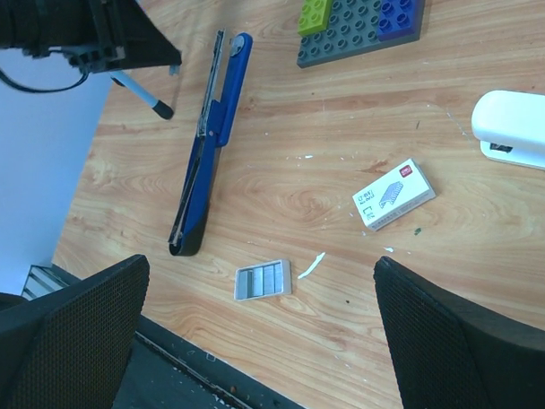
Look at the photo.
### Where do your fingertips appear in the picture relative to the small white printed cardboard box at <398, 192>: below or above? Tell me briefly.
In the picture, the fingertips are below the small white printed cardboard box at <398, 192>.

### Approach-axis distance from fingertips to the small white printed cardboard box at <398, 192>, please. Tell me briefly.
That'd be 4.5 in.

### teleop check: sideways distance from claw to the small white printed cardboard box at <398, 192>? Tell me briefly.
Probably 3.8 in right.

